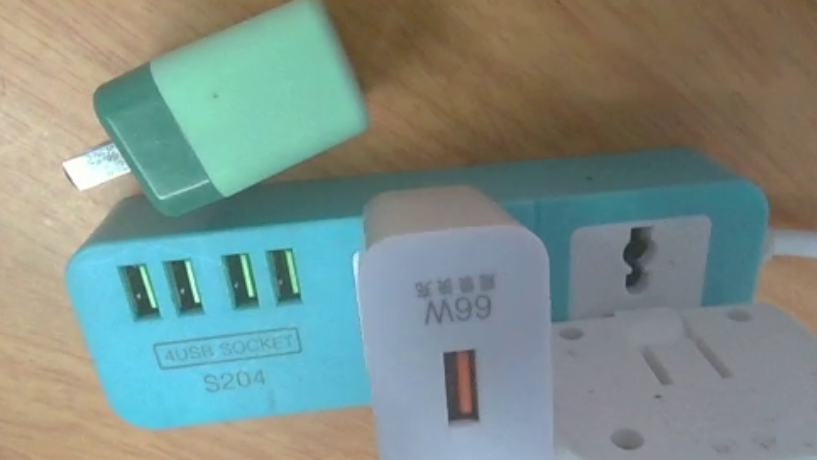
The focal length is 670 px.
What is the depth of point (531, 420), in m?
0.109
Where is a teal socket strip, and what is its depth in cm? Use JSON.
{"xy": [232, 344], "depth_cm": 15.1}
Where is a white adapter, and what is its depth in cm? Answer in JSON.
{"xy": [723, 411], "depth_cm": 12.5}
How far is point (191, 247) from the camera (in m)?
0.140
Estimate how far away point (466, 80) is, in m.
0.160
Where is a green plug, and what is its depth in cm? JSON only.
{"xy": [232, 98], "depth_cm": 11.7}
